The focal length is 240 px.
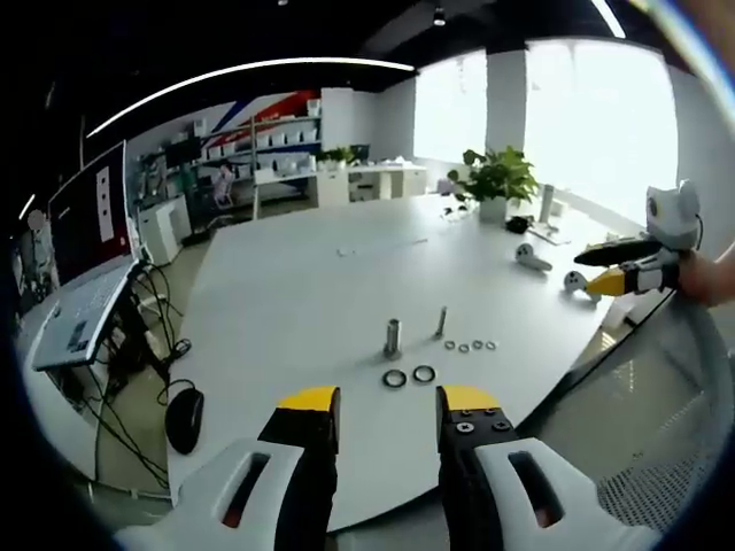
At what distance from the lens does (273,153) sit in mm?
4204

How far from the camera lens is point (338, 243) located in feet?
2.49

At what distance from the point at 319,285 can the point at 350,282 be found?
0.07m

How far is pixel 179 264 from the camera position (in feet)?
7.62

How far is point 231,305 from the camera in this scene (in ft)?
1.54

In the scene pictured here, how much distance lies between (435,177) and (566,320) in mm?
3775

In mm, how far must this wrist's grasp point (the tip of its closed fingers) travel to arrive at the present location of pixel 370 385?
224

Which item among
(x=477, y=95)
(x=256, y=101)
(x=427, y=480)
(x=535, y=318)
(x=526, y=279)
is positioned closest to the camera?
(x=427, y=480)

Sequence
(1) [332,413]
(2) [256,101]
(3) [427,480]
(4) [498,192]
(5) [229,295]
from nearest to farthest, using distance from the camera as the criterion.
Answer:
(1) [332,413] < (3) [427,480] < (5) [229,295] < (4) [498,192] < (2) [256,101]

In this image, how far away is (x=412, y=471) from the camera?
214mm

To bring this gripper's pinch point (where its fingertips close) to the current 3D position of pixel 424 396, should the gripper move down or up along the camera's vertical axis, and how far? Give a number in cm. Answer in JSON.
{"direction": "down", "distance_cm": 11.0}

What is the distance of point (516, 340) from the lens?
39.2cm

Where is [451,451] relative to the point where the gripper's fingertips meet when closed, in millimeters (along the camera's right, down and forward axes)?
(24, 4, -63)

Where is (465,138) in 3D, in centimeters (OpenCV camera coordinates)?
(119.7, -209.1, 299.3)

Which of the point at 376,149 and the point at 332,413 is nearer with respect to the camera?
the point at 332,413

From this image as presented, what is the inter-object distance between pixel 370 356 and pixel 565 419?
327mm

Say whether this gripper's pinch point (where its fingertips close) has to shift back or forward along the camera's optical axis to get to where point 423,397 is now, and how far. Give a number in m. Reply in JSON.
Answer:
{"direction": "forward", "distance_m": 0.182}

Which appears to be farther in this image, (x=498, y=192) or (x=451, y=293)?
(x=498, y=192)

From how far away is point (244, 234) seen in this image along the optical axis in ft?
2.85

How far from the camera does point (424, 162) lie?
3.86 m

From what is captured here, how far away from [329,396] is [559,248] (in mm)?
1033

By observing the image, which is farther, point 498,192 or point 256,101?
point 256,101

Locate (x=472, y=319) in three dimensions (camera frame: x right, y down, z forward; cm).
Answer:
(17.2, 7.6, 44.7)

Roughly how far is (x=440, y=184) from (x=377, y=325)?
317.9 centimetres

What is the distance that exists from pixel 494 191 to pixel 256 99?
5.54m

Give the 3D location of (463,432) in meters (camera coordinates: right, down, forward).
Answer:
(0.027, 0.052, 0.069)

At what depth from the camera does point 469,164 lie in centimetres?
90.7
